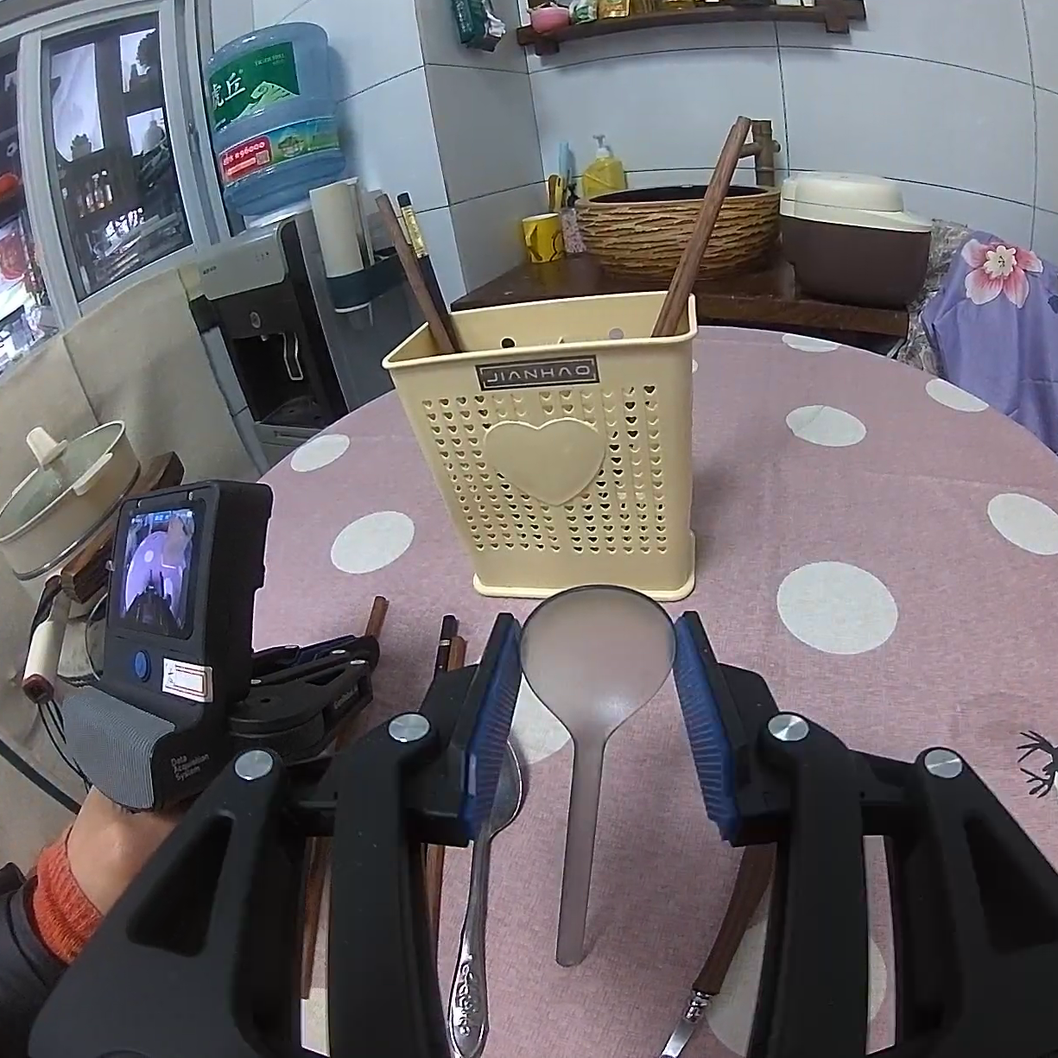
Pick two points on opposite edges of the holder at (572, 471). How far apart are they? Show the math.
True span ≈ 13.0 cm
Edges: (420, 443), (691, 446)
Apparent span = √((691 − 420)² + (446 − 443)²) = 271 px
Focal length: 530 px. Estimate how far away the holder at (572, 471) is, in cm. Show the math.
Depth = focal length × true span ÷ apparent span = 530 × 13.0 ÷ 271 = 25.4 cm
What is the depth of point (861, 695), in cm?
22.4
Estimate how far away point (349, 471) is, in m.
0.459
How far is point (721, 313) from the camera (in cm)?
75.9
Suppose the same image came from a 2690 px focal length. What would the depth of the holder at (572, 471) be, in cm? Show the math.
Depth = focal length × true span ÷ apparent span = 2690 × 13.0 ÷ 271 = 129.0 cm
